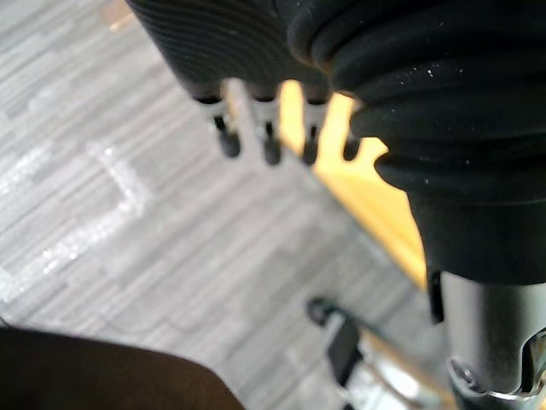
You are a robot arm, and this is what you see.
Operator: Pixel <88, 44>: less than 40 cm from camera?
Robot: No.
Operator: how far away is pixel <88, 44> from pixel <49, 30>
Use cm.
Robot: 15.5 cm.
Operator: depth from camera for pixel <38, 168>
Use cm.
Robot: 67.5 cm.
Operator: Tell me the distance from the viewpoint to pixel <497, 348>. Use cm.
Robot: 7.8 cm.
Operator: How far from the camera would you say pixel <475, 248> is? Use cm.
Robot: 6.3 cm.
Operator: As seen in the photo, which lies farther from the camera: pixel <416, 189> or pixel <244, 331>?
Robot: Pixel <244, 331>.
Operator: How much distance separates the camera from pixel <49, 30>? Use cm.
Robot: 79.2 cm.
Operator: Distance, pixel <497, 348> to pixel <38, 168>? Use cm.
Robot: 93.2 cm.
